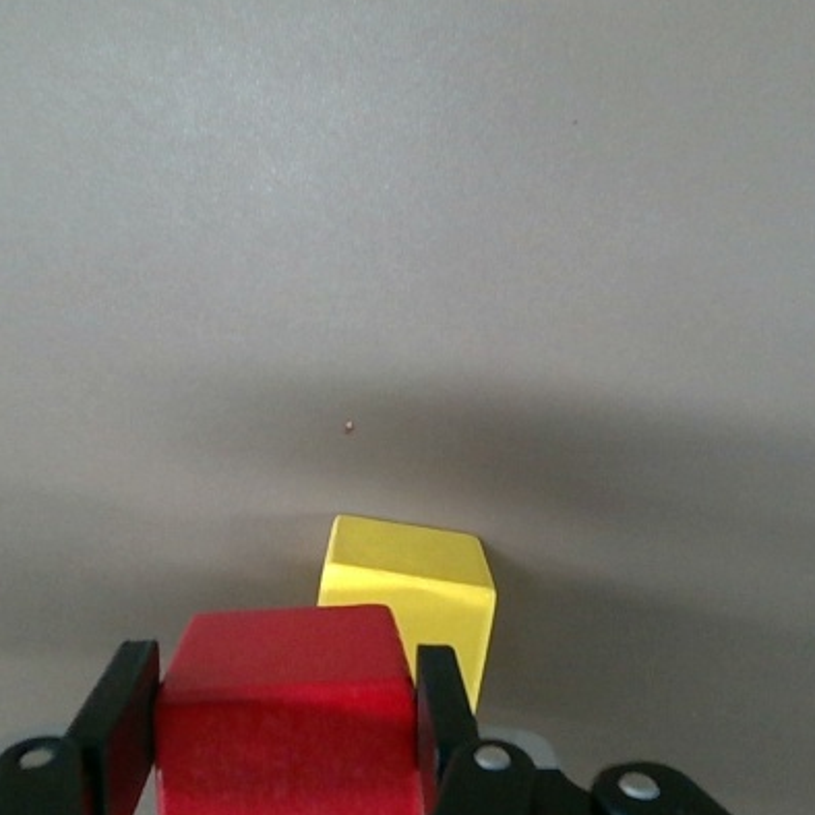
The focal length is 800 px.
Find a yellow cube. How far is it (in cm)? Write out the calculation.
Pixel: (412, 594)
Edge pixels: (317, 595), (492, 625)
Size in pixels = √((492 - 317)² + (625 - 595)²) = 178 px
Physical size ≈ 5.1 cm
Depth = focal length · physical size / size in pixels = 800 · 5.1 / 178 = 22.9 cm
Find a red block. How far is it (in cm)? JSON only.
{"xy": [284, 749], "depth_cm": 14.5}
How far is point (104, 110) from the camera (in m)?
0.26
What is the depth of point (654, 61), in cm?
24.7
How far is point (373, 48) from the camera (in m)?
0.25
